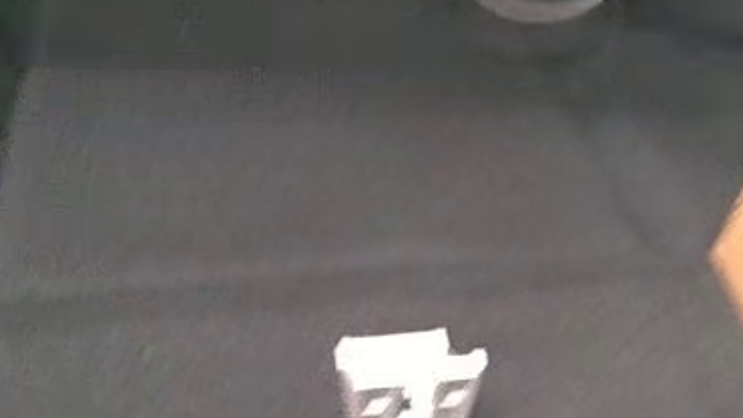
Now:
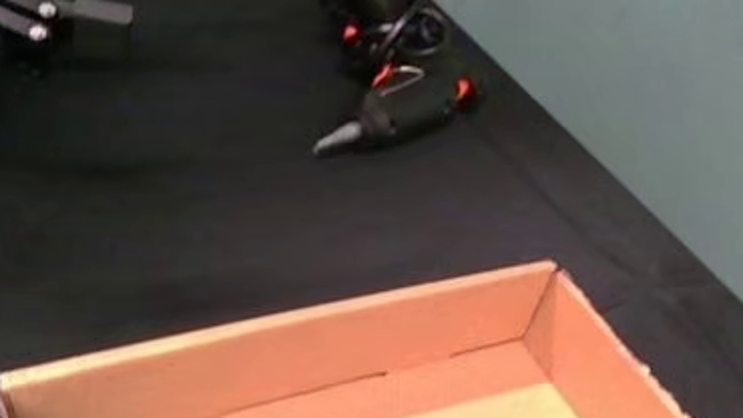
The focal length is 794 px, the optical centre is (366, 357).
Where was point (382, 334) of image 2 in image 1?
out of view
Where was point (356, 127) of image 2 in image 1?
out of view
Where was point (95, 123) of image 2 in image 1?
out of view
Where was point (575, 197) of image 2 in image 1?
out of view
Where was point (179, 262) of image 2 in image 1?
out of view
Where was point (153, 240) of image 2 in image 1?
out of view
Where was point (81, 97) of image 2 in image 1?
out of view
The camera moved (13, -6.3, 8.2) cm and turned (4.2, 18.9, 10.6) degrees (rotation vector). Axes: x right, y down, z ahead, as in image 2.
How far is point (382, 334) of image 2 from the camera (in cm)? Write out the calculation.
Same point in image 1: out of view, so can't triangulate
Depth ≈ 28.8 cm
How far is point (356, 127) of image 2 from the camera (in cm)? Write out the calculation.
Same point in image 1: out of view, so can't triangulate
Depth ≈ 39.7 cm
